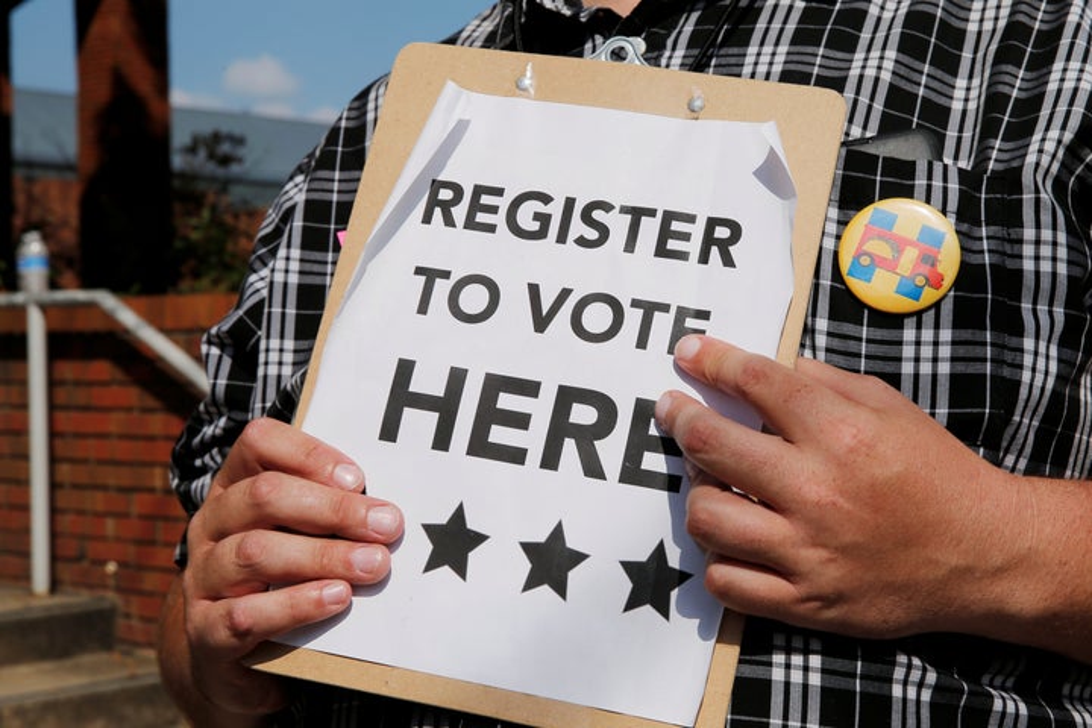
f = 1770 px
[request] How far does the shirt pocket lie from the point of view of this shot? Use m. Answer in a sentence.
[reply] The estimated depth of the shirt pocket from the camera is 0.826m.
[request] Please tell me the depth of the spot at pixel (x=625, y=120) as seen from the camera. Use m. Answer in a sentence.
[reply] The distance from the camera to the spot at pixel (x=625, y=120) is 0.854m.
[request] Would you say the spot at pixel (x=1074, y=419) lies more than 0.6m from where the camera is? Reply YES or NO.
[reply] YES
[request] how far away is the spot at pixel (x=1004, y=520) from the camera in this shot
Use m. Answer in a sentence.
[reply] The camera depth at the spot at pixel (x=1004, y=520) is 0.770m.
[request] How far does the camera sit from the spot at pixel (x=991, y=46)? Use m. Answer in a sentence.
[reply] The spot at pixel (x=991, y=46) has a depth from the camera of 0.881m.
[request] What distance is there between the spot at pixel (x=625, y=120) and the shirt pocket located at (x=945, y=331)? Use m. Answer in a sentence.
[reply] The distance from the spot at pixel (x=625, y=120) to the shirt pocket located at (x=945, y=331) is 0.182m.
